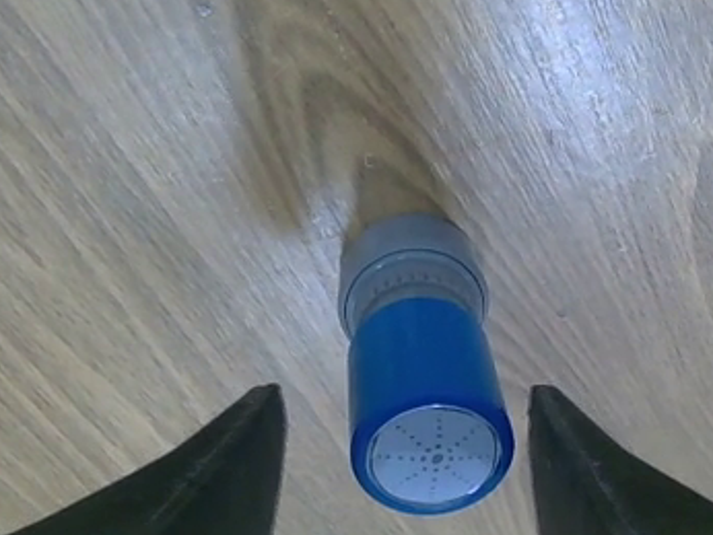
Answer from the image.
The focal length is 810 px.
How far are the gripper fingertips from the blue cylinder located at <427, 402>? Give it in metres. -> 0.022 m
